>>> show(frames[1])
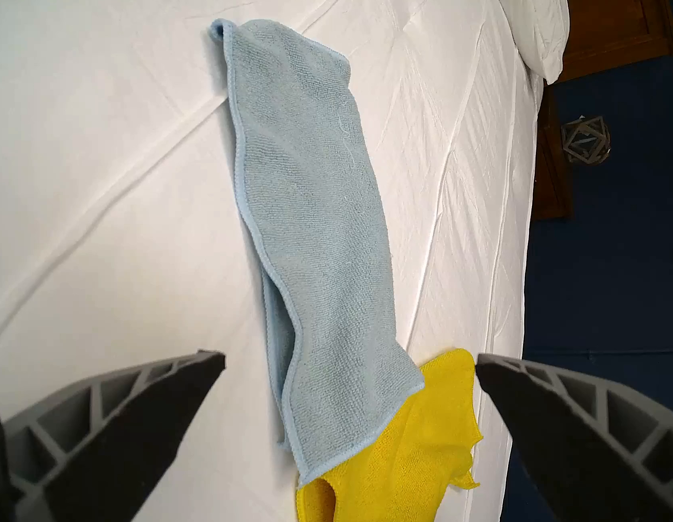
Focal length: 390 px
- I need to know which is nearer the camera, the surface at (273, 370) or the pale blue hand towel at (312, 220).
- the surface at (273, 370)
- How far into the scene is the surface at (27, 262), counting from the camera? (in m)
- 0.122 m
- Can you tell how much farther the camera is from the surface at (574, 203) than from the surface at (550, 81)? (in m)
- 0.654 m
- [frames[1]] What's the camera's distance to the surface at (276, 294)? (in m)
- 0.219 m
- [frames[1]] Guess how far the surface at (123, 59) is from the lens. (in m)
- 0.160 m
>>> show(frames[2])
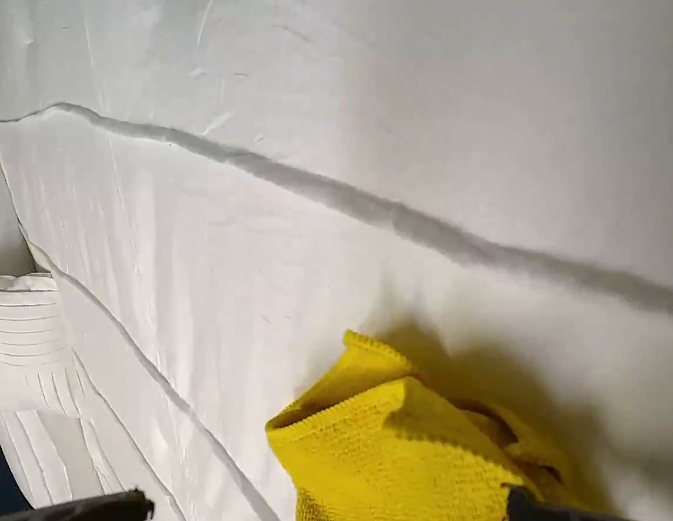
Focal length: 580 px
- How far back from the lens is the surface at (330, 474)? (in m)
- 0.183 m
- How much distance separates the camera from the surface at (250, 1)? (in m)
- 0.206 m
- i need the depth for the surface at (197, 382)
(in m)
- 0.383 m
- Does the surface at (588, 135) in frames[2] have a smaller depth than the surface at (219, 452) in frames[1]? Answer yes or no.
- yes
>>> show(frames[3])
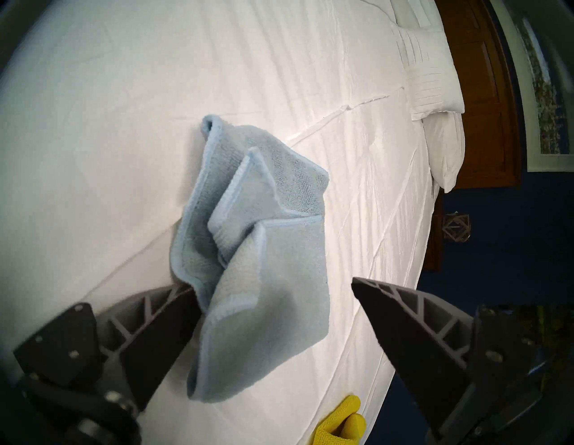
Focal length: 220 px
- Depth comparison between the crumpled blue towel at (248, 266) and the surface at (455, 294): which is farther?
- the surface at (455, 294)
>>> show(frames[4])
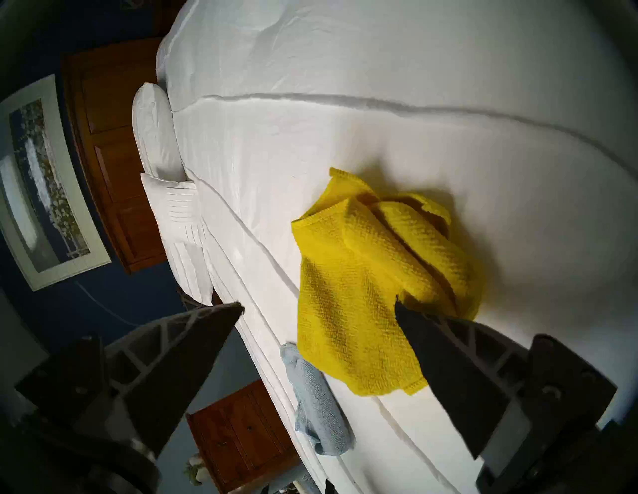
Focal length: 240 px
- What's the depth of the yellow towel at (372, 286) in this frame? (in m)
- 0.143 m
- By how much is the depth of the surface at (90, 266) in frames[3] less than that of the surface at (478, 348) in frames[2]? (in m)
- 0.070 m
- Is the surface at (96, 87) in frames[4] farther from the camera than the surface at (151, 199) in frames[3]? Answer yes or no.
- yes
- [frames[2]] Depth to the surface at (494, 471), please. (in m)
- 0.119 m
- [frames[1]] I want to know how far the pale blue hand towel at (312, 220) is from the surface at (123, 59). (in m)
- 0.137 m
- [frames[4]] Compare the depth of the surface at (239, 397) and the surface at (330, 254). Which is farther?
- the surface at (239, 397)
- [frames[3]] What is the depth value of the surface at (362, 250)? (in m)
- 0.323 m
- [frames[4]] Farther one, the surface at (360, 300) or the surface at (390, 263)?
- the surface at (360, 300)
